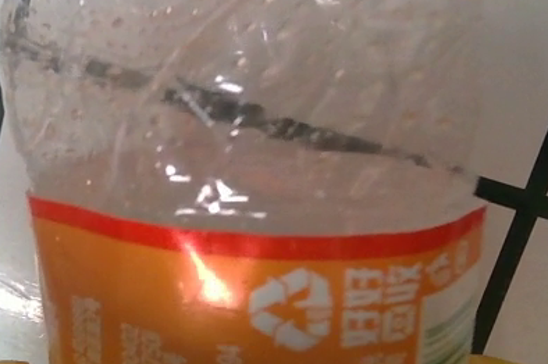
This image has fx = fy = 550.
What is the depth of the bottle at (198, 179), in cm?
10.1
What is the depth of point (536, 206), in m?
0.10
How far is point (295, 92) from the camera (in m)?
0.09
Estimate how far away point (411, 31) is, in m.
0.10
